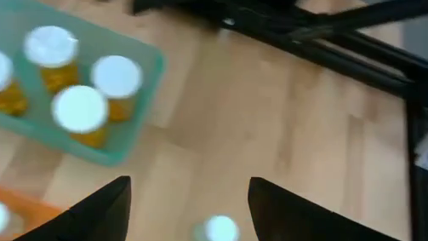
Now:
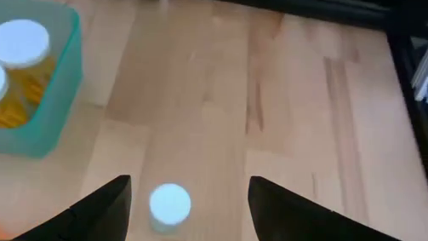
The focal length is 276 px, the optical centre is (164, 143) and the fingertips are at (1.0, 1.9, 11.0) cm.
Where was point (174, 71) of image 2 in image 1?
[224, 107]
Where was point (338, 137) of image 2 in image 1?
[347, 186]
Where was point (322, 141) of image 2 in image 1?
[333, 188]
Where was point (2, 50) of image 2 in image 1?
[105, 83]
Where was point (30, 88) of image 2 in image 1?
[113, 111]
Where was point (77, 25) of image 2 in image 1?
[161, 66]
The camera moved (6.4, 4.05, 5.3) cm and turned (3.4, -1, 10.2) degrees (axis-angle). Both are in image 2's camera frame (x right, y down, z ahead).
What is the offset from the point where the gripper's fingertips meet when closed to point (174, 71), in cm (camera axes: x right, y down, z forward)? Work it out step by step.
In image 1: (224, 107)
Lens distortion: small
Without the rotation = (224, 107) rotated by (-3.4, 1, -10.2) degrees = (223, 113)
Parallax in x = 223 - 174 = 49 px
Pixels from centre = 223 - 164 = 59 px
Depth = (focal length × move right - pixels from centre × move ahead) / parallax = (276 × 6.4 - 59 × 5.3) / 49 = (1766.4 - 312.7) / 49 = 1453.7 / 49 = 29.7 cm
Right of the camera = (x - centre x) × depth / focal length = (174 - 164) × 29.7 / 276 = 1.1 cm
Down from the camera = (y - centre y) × depth / focal length = (71 - 143) × 29.7 / 276 = -7.7 cm
Offset = (right, down, depth) - fingertips = (1.1, -7.7, 29.7) - (1.0, 1.9, 11.0) = (0.1, -9.6, 18.7) cm
Between the fingers? no
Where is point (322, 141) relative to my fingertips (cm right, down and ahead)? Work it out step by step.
In image 1: (333, 188)
Lens distortion: small
Without the rotation = (333, 188) rotated by (-3.4, 1, -10.2) degrees = (348, 174)
Parallax in y = 174 - 141 = 33 px
Pixels from centre = 174 - 143 = 31 px
Depth = (focal length × move down - pixels from centre × move ahead) / parallax = (276 × 4.05 - 31 × 5.3) / 33 = (1117.8 - 164.3) / 33 = 953.5 / 33 = 28.9 cm
Right of the camera = (x - centre x) × depth / focal length = (322 - 164) × 28.9 / 276 = 16.5 cm
Down from the camera = (y - centre y) × depth / focal length = (141 - 143) × 28.9 / 276 = -0.2 cm
Offset = (right, down, depth) - fingertips = (16.5, -0.2, 28.9) - (1.0, 1.9, 11.0) = (15.5, -2.1, 17.9) cm
Between the fingers? no
